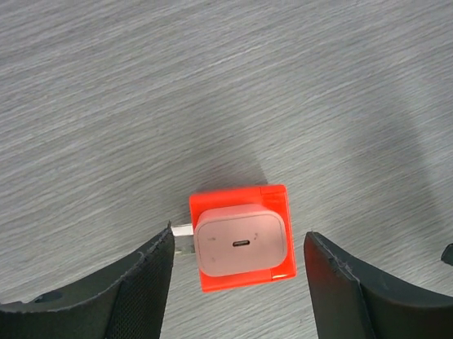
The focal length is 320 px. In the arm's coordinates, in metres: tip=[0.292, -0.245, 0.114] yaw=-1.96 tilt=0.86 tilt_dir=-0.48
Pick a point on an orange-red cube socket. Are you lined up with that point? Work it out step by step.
Orange-red cube socket: pixel (270, 195)
Spot straight below the gripper: (239, 233)
Error right in the image ≈ 0.022 m
Error up in the image ≈ 0.019 m
Image right, in the arm's axes = (cos(yaw), sin(yaw)) = (cos(-1.96), sin(-1.96)) = (-0.379, -0.925)
Image up, in the arm's axes = (-sin(yaw), cos(yaw)) = (0.925, -0.379)
Move = error right · image right + error up · image up = 0.022 · (-0.379, -0.925) + 0.019 · (0.925, -0.379) = (0.009, -0.028) m
New position = tip + move = (0.292, -0.245) + (0.009, -0.028) = (0.301, -0.273) m
Distance to move = √(0.009² + (-0.028)²) = 0.029 m
Lined up (within 0.02 m)? 0.029 ≥ 0.02, so no
